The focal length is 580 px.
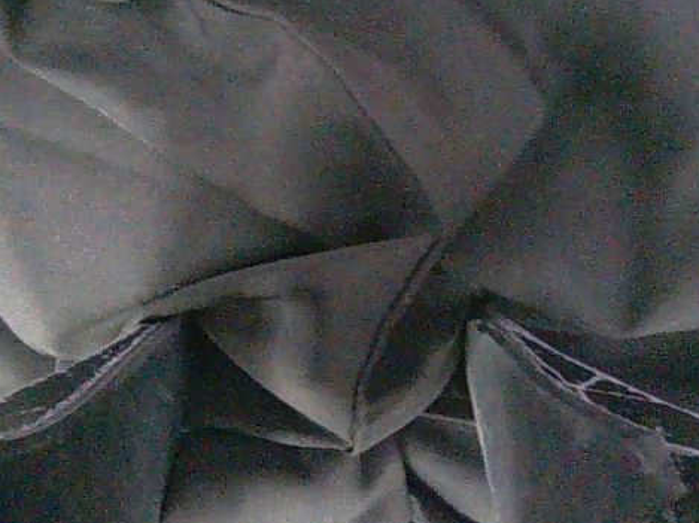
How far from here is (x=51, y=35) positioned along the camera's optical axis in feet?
0.35

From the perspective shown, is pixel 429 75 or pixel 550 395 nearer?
pixel 550 395

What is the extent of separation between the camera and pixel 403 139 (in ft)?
0.38

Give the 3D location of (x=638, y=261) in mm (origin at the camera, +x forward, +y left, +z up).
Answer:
(129, -63, 0)

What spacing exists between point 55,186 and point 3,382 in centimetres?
7.0

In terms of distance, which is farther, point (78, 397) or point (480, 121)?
point (480, 121)

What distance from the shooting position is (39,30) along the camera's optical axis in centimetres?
10.6

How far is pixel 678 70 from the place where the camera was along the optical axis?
0.12 meters

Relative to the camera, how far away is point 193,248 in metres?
0.12

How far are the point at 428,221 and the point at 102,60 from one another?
72 mm

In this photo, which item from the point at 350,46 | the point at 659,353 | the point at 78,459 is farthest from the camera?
the point at 659,353

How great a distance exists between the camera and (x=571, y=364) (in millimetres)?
104

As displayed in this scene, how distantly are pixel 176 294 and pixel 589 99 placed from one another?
0.10 metres

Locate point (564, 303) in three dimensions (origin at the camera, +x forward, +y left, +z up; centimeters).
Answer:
(13.0, -4.7, -0.9)

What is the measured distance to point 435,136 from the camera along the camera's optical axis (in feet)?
0.39

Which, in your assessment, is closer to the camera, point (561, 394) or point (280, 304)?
point (561, 394)

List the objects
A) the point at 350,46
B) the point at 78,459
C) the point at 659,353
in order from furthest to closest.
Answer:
the point at 659,353, the point at 350,46, the point at 78,459

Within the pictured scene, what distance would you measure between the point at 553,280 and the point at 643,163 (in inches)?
1.27

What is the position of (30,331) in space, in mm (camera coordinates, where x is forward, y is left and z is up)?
(128, 72, -16)

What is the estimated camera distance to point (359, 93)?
0.367 ft

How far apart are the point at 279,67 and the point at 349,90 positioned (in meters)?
0.01

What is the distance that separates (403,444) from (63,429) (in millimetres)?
103

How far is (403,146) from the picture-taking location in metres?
0.12
